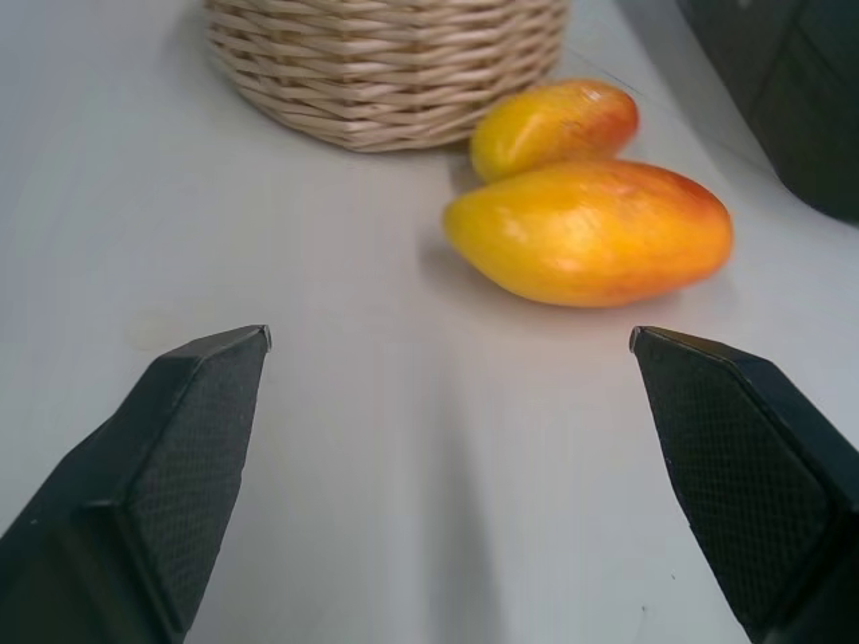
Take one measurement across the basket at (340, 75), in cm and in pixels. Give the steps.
Actual size: about 16.1 cm
Endpoints: (227, 75), (545, 75)
Size in pixels = 545 - 227 = 318 px
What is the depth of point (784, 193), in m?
0.284
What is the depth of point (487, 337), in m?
0.211
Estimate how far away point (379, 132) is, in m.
0.241
